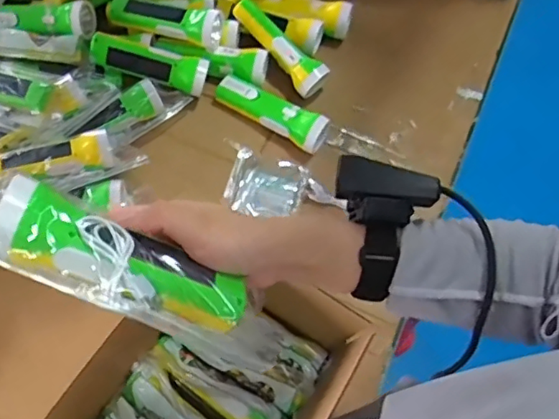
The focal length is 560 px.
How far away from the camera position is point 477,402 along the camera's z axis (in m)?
0.317

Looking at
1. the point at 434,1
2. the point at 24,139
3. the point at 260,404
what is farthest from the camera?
the point at 434,1

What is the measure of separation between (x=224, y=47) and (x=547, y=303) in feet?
1.898

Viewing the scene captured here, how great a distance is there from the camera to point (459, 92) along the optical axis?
0.884 meters

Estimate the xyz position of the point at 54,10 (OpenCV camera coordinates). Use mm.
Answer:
(-323, -286, 780)

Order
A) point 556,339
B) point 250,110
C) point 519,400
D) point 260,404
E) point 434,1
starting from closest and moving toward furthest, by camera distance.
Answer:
1. point 519,400
2. point 556,339
3. point 260,404
4. point 250,110
5. point 434,1

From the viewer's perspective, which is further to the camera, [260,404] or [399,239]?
[260,404]

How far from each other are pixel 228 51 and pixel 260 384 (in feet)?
1.537

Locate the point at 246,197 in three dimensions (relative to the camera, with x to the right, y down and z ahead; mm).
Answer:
(-47, -16, 778)

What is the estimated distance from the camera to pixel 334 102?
916mm

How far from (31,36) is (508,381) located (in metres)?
0.723

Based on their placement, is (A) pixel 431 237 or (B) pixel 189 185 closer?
(A) pixel 431 237

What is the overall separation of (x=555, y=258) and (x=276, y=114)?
0.472 metres

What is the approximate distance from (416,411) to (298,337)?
0.953ft

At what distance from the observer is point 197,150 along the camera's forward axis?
2.626 ft

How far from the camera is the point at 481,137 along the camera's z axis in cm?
172.4

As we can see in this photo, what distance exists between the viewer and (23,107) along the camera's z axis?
71.2 cm

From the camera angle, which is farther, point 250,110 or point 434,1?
point 434,1

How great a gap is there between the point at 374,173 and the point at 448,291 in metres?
0.095

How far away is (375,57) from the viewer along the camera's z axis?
34.95 inches

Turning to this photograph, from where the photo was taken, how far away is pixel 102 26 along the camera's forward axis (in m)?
0.852

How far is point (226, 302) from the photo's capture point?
1.189 ft

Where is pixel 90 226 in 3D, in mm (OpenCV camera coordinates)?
(-117, 10, 336)
